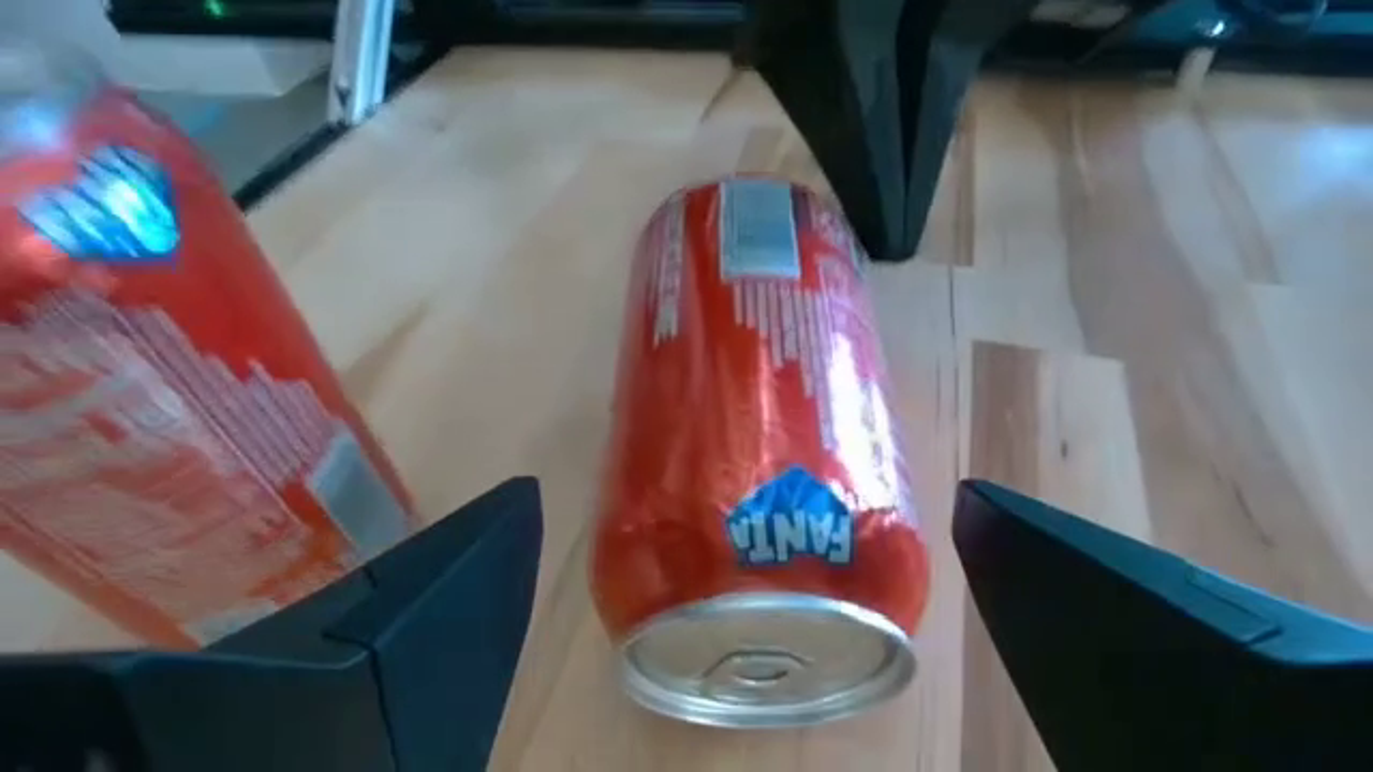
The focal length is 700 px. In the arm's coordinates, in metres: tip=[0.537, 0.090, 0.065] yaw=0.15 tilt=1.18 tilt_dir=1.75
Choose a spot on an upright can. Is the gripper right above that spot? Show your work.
Upright can: pixel (151, 363)
Where the gripper would land: (765, 520)
Error right in the image ≈ -0.095 m
Error up in the image ≈ 0.013 m
Image right, in the arm's axes = (cos(yaw), sin(yaw)) = (cos(0.15), sin(0.15)) = (0.989, 0.149)
Image up, in the arm's axes = (-sin(yaw), cos(yaw)) = (-0.149, 0.989)
Move = error right * image right + error up * image up = -0.095 * (0.989, 0.149) + 0.013 * (-0.149, 0.989) = (-0.096, -0.001) m
Target = tip + move = (0.537, 0.090) + (-0.096, -0.001) = (0.441, 0.089) m
Length of the move = sqrt((-0.096)^2 + (-0.001)^2) = 0.096 m
Lined up (within 0.02 m)? 0.096 >= 0.02, so no
